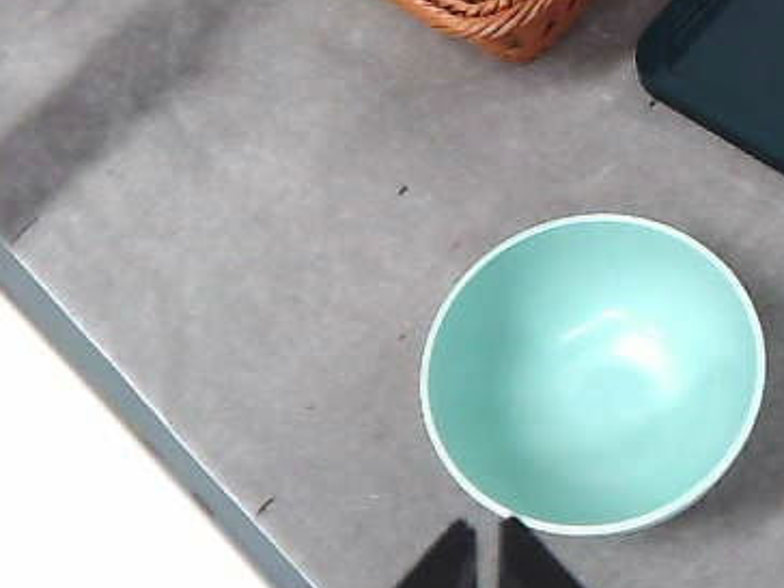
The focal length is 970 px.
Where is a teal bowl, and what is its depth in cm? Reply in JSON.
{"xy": [597, 358], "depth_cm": 39.1}
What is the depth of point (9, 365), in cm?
48.2
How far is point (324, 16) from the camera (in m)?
0.525
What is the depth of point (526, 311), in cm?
38.3
